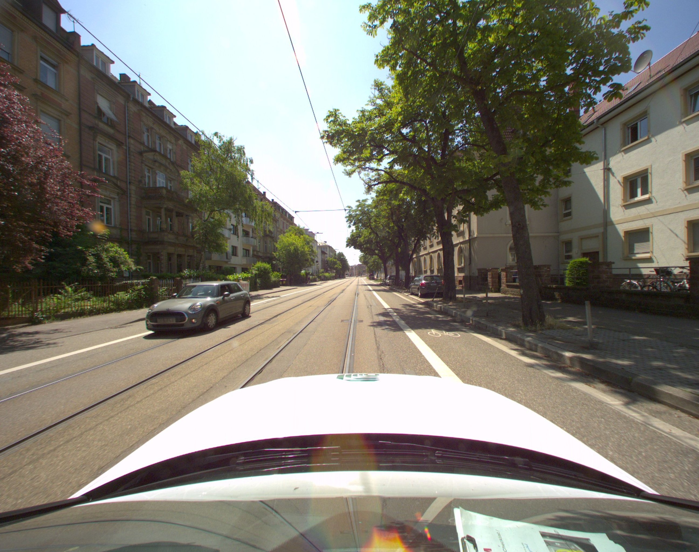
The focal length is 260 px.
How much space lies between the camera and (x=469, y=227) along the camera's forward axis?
67.0 ft

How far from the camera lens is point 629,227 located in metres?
14.2

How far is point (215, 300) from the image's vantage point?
27.1ft

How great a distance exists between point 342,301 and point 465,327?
834cm

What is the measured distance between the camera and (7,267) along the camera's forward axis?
758 centimetres

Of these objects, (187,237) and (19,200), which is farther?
(187,237)

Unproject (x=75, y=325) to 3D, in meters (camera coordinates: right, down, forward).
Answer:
(-9.87, 1.78, 9.26)

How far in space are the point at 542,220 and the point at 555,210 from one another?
1.14 m

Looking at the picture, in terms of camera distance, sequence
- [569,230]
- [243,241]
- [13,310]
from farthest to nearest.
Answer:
[243,241]
[569,230]
[13,310]

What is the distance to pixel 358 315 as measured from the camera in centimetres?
988

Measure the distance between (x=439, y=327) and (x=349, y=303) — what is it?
7.13m

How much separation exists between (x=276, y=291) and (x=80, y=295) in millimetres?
16647

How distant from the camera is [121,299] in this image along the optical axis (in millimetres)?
12379

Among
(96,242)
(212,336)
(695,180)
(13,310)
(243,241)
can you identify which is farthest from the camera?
(243,241)

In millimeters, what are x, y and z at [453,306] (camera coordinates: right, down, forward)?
(4082, 1323, 10799)

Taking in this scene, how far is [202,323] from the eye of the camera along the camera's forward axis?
7.69 metres

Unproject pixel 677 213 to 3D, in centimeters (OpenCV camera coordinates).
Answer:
(1494, -281, 1209)

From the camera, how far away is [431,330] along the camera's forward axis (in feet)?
23.6

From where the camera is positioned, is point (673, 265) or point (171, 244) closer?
point (673, 265)

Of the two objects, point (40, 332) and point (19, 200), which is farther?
point (40, 332)

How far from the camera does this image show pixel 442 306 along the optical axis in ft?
37.5

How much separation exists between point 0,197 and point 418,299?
55.1ft

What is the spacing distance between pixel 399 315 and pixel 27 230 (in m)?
11.7
